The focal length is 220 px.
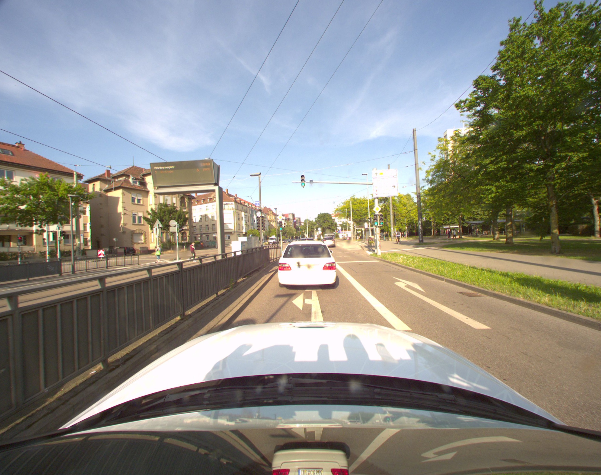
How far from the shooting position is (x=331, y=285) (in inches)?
252

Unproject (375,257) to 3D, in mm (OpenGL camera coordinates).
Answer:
(4850, -1450, -15322)

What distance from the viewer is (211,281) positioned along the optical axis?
16.2ft

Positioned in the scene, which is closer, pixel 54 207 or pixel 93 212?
pixel 54 207

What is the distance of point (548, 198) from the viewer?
11268 mm

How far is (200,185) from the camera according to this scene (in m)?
6.00

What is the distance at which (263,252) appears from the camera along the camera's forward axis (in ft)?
35.8

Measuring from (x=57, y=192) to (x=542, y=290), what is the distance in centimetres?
3987

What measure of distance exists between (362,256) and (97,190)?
51.0 meters

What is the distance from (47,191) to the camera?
79.3 feet

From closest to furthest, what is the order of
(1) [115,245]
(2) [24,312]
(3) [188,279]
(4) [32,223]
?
(3) [188,279] → (2) [24,312] → (4) [32,223] → (1) [115,245]

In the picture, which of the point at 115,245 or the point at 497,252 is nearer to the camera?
the point at 497,252

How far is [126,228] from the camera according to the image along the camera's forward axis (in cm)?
4176

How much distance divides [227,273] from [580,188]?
1817cm

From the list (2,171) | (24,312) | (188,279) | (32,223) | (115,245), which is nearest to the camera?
(188,279)

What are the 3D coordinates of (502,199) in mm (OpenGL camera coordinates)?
(11626, 2136, -13206)

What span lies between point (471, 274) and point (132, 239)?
5206 cm

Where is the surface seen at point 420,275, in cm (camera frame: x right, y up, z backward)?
(443, -149, -860)

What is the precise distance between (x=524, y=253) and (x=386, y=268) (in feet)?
25.1

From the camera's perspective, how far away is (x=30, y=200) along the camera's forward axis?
23830 millimetres

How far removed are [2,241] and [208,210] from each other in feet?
147

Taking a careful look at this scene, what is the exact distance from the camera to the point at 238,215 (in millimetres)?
77452

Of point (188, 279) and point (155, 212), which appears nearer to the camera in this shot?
point (188, 279)
